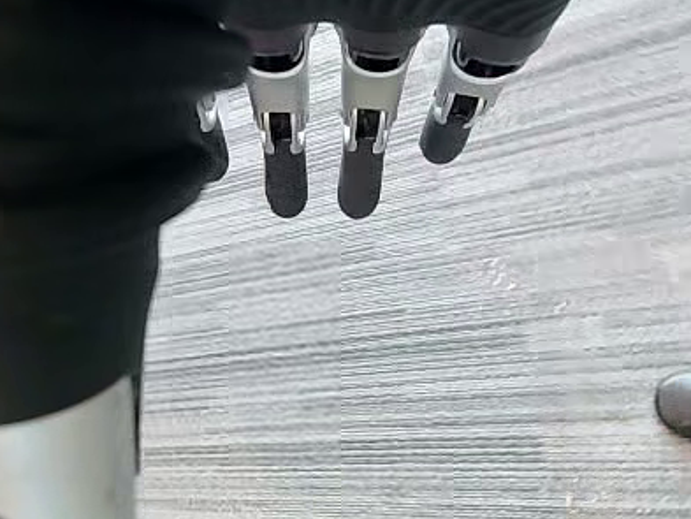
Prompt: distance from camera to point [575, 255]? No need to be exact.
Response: 22 inches

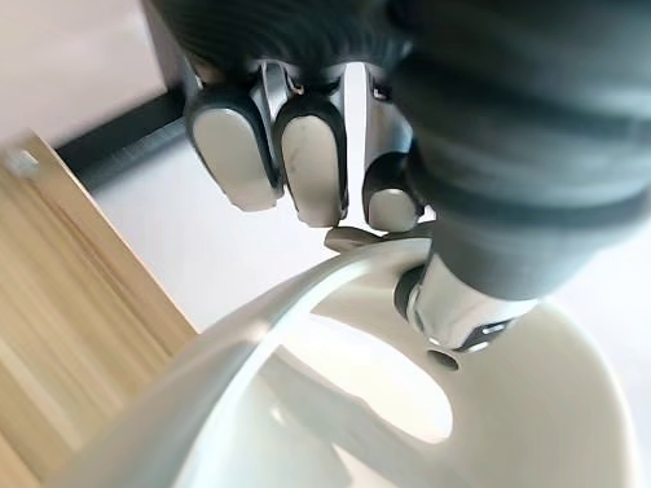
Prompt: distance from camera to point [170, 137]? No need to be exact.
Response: 8 inches

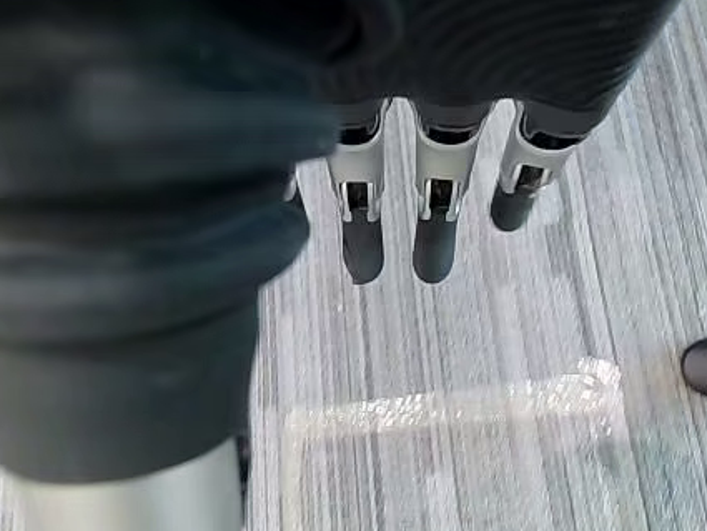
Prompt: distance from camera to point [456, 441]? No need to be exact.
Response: 22 inches

